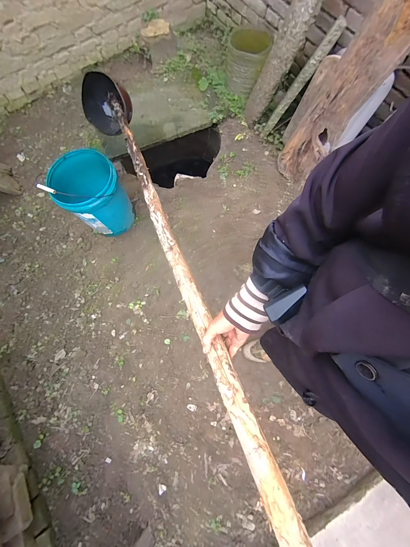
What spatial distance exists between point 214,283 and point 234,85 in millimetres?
1249

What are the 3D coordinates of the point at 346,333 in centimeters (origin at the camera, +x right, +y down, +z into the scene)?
(10.6, 4.5, 17.2)

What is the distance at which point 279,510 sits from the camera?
0.321 meters

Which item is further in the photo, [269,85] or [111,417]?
[269,85]

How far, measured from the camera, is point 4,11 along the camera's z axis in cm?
113.3

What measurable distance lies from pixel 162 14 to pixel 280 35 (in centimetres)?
87.6

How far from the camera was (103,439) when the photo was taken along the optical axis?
1020 millimetres

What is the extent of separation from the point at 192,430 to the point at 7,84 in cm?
211.9

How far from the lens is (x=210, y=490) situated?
925 millimetres

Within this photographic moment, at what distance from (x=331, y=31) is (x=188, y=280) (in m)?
1.306

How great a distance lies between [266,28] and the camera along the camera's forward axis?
1.338 m

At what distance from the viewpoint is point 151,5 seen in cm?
139.4

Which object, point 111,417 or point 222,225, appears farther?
point 222,225

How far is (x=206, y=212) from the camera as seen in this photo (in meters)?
1.325

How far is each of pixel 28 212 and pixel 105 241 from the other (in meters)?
0.484

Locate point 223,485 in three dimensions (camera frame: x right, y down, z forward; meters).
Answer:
(0.075, 0.832, 0.926)

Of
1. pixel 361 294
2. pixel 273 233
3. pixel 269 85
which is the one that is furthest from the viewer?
pixel 269 85

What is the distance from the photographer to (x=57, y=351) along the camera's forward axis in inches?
44.20

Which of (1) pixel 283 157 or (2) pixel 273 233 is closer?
(2) pixel 273 233

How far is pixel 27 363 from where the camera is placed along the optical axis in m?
1.090

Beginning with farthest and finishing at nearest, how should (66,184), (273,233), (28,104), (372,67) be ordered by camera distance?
(28,104) > (66,184) > (372,67) > (273,233)

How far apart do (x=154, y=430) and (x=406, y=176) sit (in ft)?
3.934

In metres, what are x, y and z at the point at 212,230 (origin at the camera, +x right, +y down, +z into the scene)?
(0.043, -0.240, 1.281)
